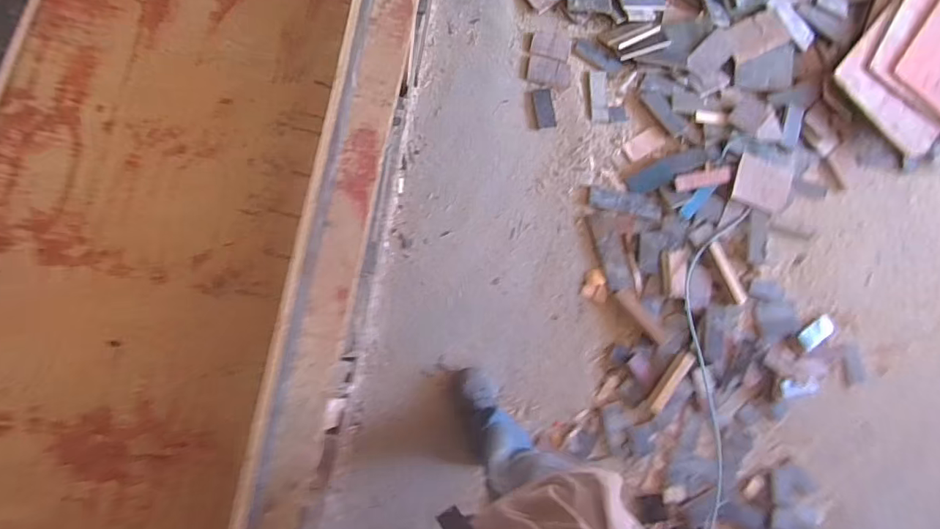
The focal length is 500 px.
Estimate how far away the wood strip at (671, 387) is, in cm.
155.9
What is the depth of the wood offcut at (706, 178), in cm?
170.6
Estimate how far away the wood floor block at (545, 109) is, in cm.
169.4
